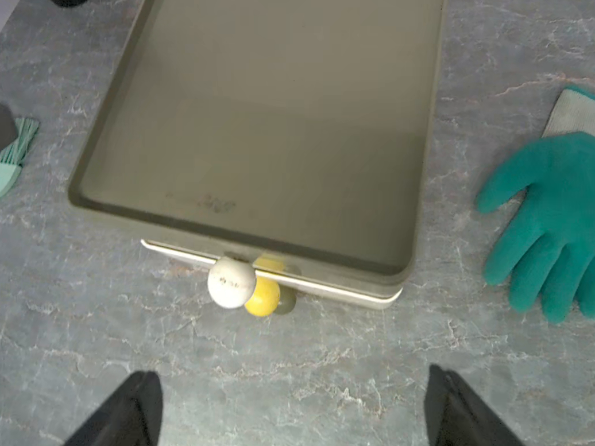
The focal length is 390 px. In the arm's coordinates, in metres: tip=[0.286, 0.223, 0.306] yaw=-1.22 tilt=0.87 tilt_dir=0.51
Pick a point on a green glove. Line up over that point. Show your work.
Green glove: at (560, 211)
Where the gripper would land: (348, 365)
Offset right in the picture ≈ 0.198 m
Offset up in the picture ≈ 0.121 m
Picture right, in the arm's axes = (cos(yaw), sin(yaw)) = (cos(-1.22), sin(-1.22)) = (0.344, -0.939)
Picture up, in the arm's axes = (-sin(yaw), cos(yaw)) = (0.939, 0.344)
Move = offset right × picture right + offset up × picture up = 0.198 × (0.344, -0.939) + 0.121 × (0.939, 0.344) = (0.182, -0.144) m
New position = tip + move = (0.286, 0.223) + (0.182, -0.144) = (0.468, 0.079) m
Length of the move = √(0.182² + (-0.144)²) = 0.232 m
Lined up already (within 0.02 m)? 0.232 ≥ 0.02, so no
